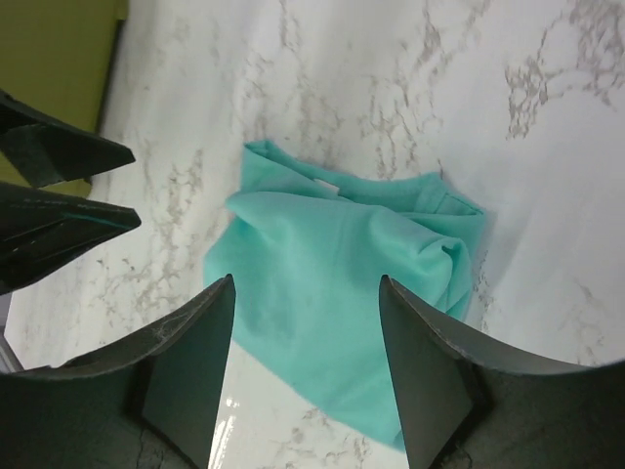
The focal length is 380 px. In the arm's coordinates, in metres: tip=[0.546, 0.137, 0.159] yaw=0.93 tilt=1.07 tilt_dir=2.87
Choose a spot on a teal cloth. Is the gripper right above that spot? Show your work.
Teal cloth: at (307, 249)
Where the gripper would land: (424, 279)
Gap right in the picture ≈ -0.065 m
Gap up in the picture ≈ 0.022 m
Picture right, in the arm's axes = (cos(yaw), sin(yaw)) = (cos(0.93), sin(0.93)) = (0.598, 0.802)
Picture up, in the arm's axes = (-sin(yaw), cos(yaw)) = (-0.802, 0.598)
Move = gap right × picture right + gap up × picture up = -0.065 × (0.598, 0.802) + 0.022 × (-0.802, 0.598) = (-0.057, -0.039) m
New position = tip + move = (0.546, 0.137) + (-0.057, -0.039) = (0.489, 0.098) m
Distance to move = √((-0.057)² + (-0.039)²) = 0.069 m
Lined up (within 0.02 m)? 0.069 ≥ 0.02, so no
